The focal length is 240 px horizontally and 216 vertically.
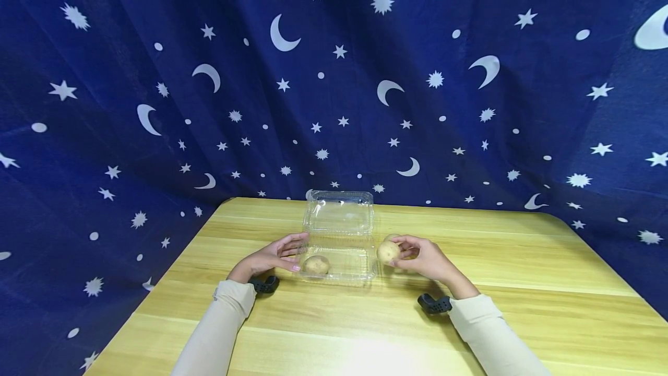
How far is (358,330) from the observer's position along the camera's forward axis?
1.432ft

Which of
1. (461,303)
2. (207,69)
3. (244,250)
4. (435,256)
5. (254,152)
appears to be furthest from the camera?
(254,152)

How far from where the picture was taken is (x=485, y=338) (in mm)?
360

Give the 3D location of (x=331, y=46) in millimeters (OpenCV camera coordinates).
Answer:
(5, -325, 498)

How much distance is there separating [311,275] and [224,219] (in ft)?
1.127

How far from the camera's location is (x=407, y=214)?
0.711 metres

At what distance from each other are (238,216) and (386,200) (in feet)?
1.495

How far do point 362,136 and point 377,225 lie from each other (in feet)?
0.898

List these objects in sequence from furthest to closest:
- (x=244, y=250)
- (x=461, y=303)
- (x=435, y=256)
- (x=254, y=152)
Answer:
(x=254, y=152)
(x=244, y=250)
(x=435, y=256)
(x=461, y=303)

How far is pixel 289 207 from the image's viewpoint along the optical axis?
2.485 feet

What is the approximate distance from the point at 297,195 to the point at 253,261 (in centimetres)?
31.3

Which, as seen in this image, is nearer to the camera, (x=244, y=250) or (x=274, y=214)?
(x=244, y=250)

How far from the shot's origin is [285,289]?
51.2cm

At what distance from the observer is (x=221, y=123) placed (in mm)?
632

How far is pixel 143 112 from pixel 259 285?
1.402 ft

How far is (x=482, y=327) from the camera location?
36.4 cm

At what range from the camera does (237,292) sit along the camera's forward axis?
0.437 meters

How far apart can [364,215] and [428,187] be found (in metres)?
0.218

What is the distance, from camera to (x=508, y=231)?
0.629 meters

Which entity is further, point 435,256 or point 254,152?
point 254,152

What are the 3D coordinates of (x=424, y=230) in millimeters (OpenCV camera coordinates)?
(257, 125, 645)

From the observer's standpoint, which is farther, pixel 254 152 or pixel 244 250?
pixel 254 152

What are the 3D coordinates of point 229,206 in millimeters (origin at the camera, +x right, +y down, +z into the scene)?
(-314, 63, 760)
